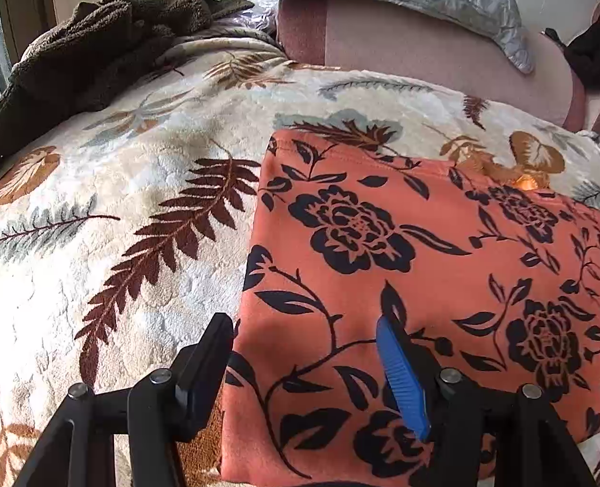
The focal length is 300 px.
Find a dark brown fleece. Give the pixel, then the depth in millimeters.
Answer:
(87, 66), 309 millimeters

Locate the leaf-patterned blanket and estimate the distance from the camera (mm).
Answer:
(111,210), 199 mm

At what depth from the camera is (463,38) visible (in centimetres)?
41.5

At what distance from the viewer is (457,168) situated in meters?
0.240

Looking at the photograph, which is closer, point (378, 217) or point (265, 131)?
point (378, 217)

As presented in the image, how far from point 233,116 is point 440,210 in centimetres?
24.6

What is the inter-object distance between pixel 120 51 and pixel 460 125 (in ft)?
1.812

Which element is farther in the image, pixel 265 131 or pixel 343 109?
pixel 343 109

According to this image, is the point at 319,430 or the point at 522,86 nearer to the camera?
the point at 319,430

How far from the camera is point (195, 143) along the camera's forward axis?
25.7cm

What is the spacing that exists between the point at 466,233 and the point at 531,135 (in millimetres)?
395

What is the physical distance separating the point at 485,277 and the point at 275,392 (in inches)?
5.78

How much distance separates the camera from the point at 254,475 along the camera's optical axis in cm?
8.8

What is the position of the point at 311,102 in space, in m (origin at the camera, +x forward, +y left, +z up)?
(0.351, -0.015, 0.182)

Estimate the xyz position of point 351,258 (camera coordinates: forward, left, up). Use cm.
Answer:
(16.4, -2.9, -0.8)

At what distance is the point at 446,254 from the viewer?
17.6cm

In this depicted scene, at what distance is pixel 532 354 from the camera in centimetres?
12.8

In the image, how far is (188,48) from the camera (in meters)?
0.421

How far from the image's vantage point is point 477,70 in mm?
455
